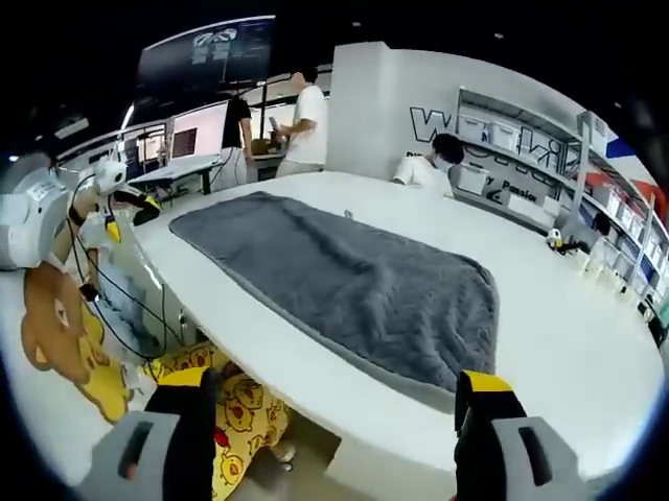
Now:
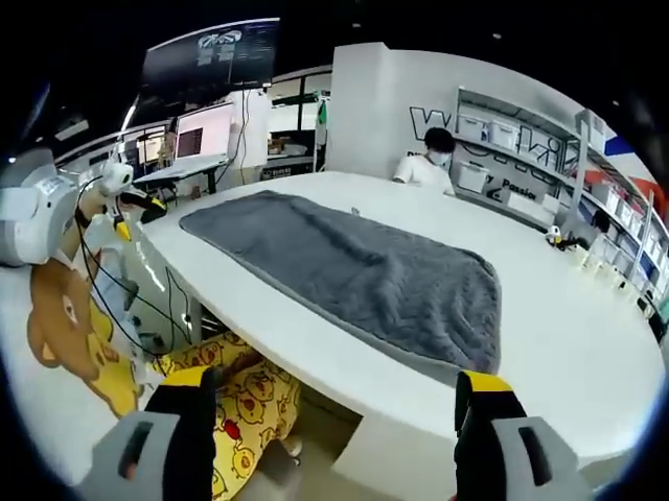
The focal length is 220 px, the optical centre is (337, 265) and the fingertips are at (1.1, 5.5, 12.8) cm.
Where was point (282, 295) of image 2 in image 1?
[263, 307]
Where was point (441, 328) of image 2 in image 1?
[431, 345]
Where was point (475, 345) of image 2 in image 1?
[468, 363]
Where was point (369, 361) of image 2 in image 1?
[351, 383]
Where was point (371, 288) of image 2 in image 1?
[358, 299]
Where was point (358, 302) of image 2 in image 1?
[342, 314]
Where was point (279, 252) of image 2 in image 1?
[264, 258]
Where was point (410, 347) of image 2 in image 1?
[395, 367]
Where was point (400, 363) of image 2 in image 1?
[385, 386]
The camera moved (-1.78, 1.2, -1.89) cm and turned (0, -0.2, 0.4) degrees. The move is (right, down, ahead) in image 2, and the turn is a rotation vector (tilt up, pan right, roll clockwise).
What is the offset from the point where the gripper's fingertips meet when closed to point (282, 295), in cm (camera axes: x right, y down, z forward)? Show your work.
Match in image 1: (263, 307)
Lens distortion: too large to triangulate
Estimated depth ≈ 26.8 cm
Right of the camera ≈ -6.9 cm
Down from the camera ≈ 3.8 cm
Offset = (right, down, depth) - fingertips = (-6.9, 3.8, 26.8) - (1.1, 5.5, 12.8) = (-8.0, -1.7, 14.0) cm
Would the fingertips close on that exact spot? no
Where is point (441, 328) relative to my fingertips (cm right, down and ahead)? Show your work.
Match in image 1: (431, 345)
Lens distortion: too large to triangulate
Estimated depth ≈ 22.1 cm
Right of the camera ≈ 11.7 cm
Down from the camera ≈ 7.1 cm
Offset = (right, down, depth) - fingertips = (11.7, 7.1, 22.1) - (1.1, 5.5, 12.8) = (10.6, 1.6, 9.3) cm
Would the fingertips close on that exact spot? no
